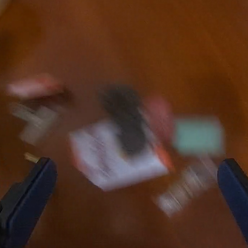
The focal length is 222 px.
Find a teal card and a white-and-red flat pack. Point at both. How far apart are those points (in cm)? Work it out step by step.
Teal card: pixel (198, 137), depth ≈ 36.2 cm
White-and-red flat pack: pixel (110, 160), depth ≈ 35.5 cm
Gap across the image ≈ 15.3 cm
Depth gap = 36.2 − 35.5 = 0.7 cm
Straight-line distance = √(gap across the image² + depth gap²) = √(15.3² + 0.7²) = 15.3 cm
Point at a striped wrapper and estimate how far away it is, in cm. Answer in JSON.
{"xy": [186, 189], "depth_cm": 33.7}
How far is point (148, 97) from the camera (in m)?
0.390
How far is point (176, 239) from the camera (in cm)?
31.0
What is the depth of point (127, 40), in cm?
43.0
